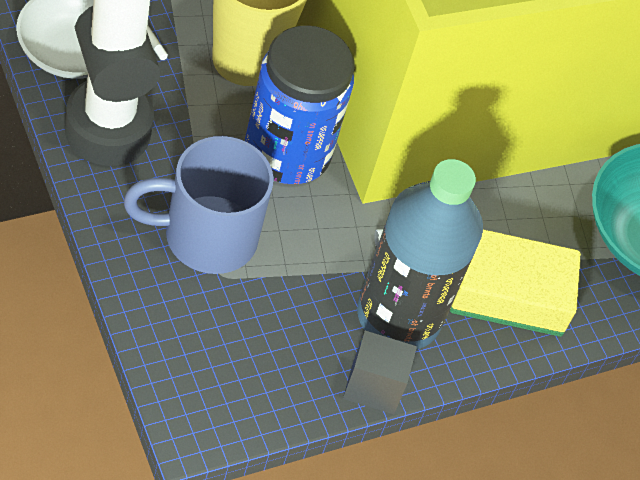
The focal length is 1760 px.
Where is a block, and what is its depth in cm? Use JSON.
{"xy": [379, 372], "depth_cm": 130.1}
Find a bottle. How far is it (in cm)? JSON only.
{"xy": [422, 257], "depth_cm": 126.5}
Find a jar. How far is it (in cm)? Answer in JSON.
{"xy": [301, 102], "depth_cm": 135.3}
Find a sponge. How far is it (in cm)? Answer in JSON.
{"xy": [520, 284], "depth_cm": 137.9}
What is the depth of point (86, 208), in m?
1.396
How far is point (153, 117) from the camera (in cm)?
141.7
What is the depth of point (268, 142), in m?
1.401
